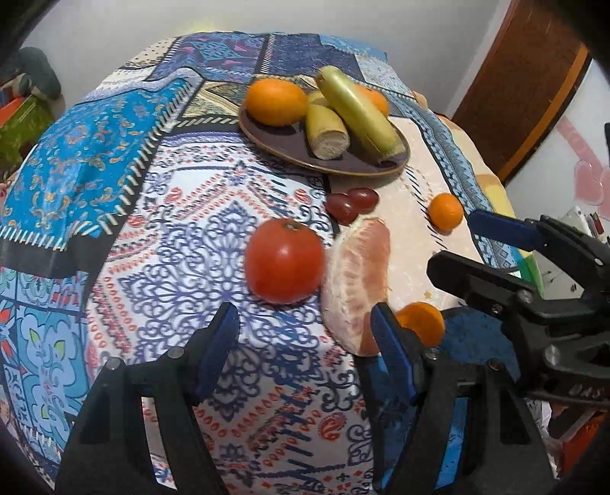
depth excess of the point at (395,104) over the point at (300,221) ... 0.166 m
depth of the long stalk near (360,114) ... 0.188 m
sensor-to-point at (149,151) distance ... 0.175 m
camera depth of the point at (220,345) ... 0.086 m
estimated depth of the point at (165,344) ... 0.106 m
real distance the long stalk near (360,114) to the point at (165,344) ... 0.234 m
